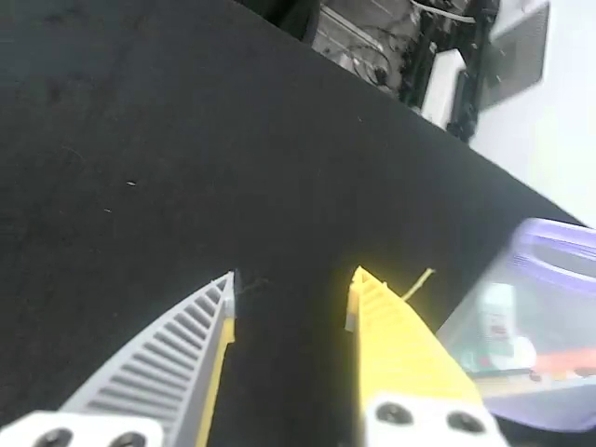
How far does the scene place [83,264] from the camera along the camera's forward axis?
0.299m

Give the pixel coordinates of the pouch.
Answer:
[545,321]

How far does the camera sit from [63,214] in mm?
300

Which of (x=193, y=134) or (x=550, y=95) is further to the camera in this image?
(x=550, y=95)

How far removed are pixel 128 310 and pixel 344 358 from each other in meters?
0.174

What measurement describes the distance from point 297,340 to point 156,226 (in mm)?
142

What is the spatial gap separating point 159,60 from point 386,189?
0.746 ft

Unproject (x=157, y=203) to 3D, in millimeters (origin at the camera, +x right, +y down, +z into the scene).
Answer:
(-100, -11, 324)

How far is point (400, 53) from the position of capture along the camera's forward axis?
5.312 feet

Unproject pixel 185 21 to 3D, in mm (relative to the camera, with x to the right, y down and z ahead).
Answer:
(-87, -167, 362)

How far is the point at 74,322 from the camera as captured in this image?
0.951ft

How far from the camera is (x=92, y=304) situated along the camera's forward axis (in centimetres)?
29.6

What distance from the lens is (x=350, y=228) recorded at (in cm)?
37.7

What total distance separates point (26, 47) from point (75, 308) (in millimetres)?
196

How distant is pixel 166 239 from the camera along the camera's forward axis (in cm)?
32.1

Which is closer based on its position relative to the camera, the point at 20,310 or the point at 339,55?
the point at 20,310

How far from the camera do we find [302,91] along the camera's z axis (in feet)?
1.274

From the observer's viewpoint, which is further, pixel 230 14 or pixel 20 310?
pixel 230 14
